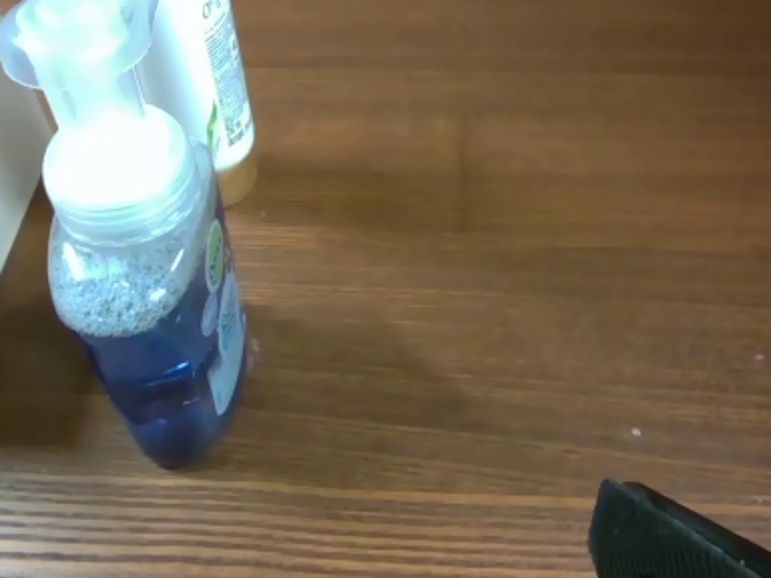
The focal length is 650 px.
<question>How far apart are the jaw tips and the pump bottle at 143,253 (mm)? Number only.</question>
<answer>96</answer>
